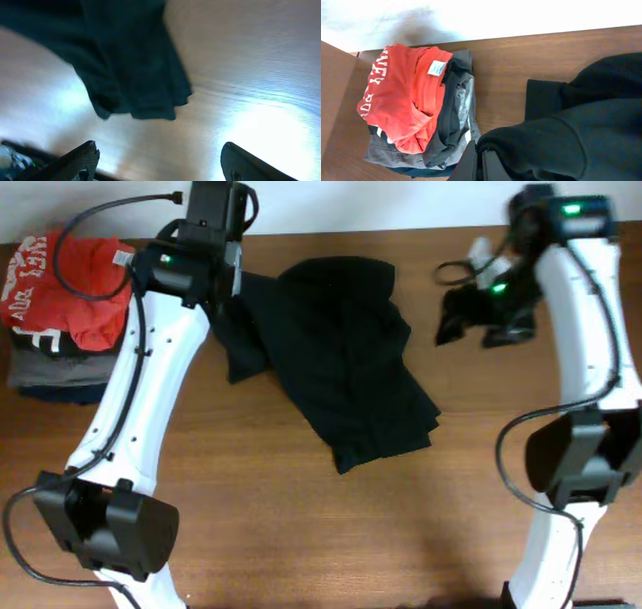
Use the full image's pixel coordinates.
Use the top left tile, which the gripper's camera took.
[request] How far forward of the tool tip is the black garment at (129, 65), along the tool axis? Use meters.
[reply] 0.198 m
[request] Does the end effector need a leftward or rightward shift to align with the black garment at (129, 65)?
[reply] Left
